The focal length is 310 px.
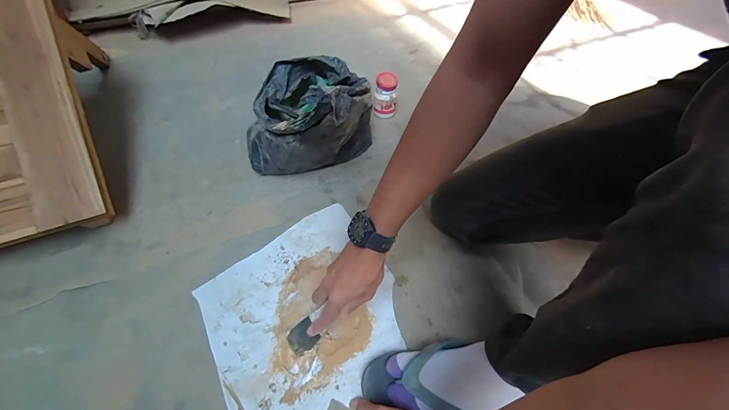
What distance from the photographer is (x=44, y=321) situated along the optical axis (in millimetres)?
496

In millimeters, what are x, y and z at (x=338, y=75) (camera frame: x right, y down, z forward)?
(-55, -271, 654)

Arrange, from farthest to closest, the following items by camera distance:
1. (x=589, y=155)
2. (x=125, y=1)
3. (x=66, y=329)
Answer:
(x=125, y=1) > (x=66, y=329) > (x=589, y=155)

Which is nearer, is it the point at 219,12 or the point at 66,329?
the point at 66,329

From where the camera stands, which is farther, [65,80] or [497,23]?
[65,80]

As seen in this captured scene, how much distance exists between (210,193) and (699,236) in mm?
716

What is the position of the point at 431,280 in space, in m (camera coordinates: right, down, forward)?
(0.117, 0.132, 0.547)

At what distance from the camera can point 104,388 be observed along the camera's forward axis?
0.439 m

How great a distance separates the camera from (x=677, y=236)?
0.139 metres

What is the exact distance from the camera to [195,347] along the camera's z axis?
0.478 metres

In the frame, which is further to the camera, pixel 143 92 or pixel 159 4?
pixel 159 4

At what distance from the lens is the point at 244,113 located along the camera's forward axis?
854mm

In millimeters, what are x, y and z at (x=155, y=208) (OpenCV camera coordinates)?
(-425, 8, 638)

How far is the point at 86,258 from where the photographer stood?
56.1cm

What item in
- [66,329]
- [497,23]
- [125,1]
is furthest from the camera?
[125,1]

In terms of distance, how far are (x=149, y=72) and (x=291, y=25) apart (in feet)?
1.701

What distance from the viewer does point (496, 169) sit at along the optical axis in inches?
19.17

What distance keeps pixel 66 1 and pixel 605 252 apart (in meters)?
1.652

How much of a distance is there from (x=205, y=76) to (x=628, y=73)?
1.632m

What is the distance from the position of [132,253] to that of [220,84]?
23.11 inches

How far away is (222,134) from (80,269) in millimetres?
406

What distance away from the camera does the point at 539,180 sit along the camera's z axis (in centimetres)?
44.7

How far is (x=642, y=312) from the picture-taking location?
0.169 meters
